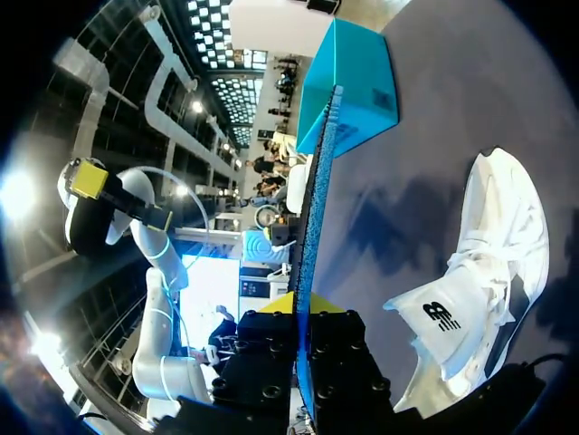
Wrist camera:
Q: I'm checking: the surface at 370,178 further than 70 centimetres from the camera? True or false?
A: false
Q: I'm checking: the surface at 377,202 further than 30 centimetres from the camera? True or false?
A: true
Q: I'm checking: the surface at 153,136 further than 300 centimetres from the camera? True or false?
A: true
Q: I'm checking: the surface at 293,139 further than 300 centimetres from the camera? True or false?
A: false
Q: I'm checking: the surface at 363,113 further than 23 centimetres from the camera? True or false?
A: true
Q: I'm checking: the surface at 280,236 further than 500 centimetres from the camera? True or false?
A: false
